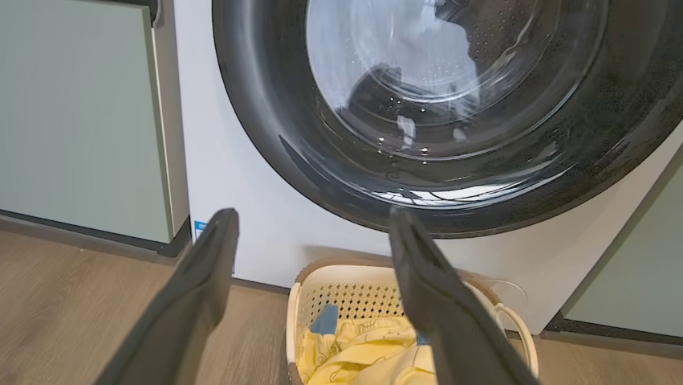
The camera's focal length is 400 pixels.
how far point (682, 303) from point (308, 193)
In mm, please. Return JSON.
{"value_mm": 584}
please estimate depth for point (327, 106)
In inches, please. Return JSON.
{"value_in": 18.4}
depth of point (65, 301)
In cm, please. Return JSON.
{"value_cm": 64.5}
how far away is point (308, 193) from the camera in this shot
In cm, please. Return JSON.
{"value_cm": 50.1}
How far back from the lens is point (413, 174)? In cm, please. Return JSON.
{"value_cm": 49.2}
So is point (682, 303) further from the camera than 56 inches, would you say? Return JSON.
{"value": false}
